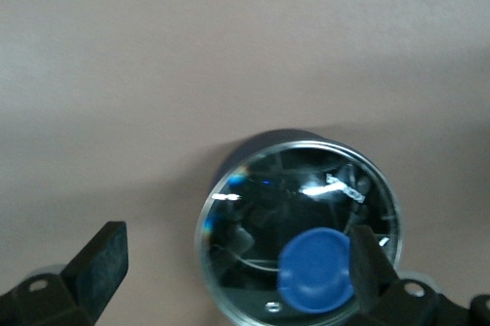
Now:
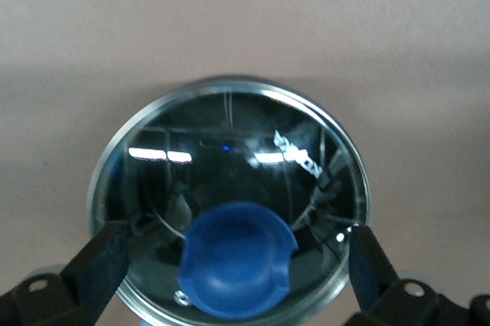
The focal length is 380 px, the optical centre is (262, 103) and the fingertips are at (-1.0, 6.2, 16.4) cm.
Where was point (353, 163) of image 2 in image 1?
[383, 188]
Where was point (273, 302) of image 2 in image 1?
[348, 297]
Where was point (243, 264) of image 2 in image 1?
[321, 273]
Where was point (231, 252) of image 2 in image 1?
[312, 265]
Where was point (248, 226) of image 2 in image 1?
[322, 245]
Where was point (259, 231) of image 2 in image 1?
[330, 247]
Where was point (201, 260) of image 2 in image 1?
[295, 273]
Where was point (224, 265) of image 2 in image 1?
[308, 275]
